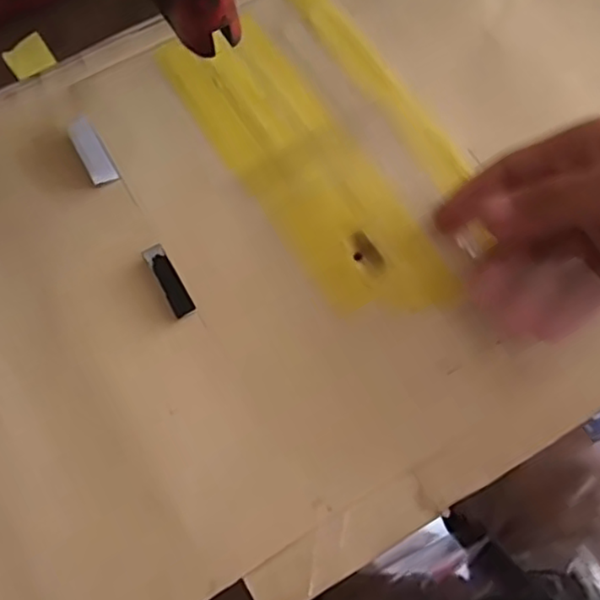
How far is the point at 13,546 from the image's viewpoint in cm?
26.4

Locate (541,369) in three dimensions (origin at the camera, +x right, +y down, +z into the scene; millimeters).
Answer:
(101, 29, 273)

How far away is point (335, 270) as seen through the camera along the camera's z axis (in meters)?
0.304

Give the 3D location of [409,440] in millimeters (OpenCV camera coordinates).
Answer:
(46, 58, 277)

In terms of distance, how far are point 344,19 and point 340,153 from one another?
0.289ft

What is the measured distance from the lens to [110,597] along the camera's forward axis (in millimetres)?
253

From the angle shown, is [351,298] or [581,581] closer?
[351,298]

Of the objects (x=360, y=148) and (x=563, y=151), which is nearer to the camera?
(x=563, y=151)

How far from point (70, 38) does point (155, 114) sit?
0.057 m

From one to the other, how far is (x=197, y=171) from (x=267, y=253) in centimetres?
5.9

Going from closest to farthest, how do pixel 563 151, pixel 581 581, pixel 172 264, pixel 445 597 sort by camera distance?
pixel 563 151 → pixel 172 264 → pixel 581 581 → pixel 445 597

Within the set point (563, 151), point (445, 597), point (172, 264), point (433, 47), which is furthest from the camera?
point (445, 597)

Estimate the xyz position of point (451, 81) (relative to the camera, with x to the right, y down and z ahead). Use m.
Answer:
(0.081, -0.117, 0.338)

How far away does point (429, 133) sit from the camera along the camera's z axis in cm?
32.8

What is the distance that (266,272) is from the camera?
11.97 inches

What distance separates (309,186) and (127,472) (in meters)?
0.155

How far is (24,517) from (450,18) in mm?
323

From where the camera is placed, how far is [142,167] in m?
0.325

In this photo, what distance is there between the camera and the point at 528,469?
446 millimetres

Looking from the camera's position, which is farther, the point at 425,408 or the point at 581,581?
the point at 581,581

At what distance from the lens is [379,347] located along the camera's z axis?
0.288 meters

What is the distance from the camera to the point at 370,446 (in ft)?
0.911

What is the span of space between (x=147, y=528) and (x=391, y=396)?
0.112m
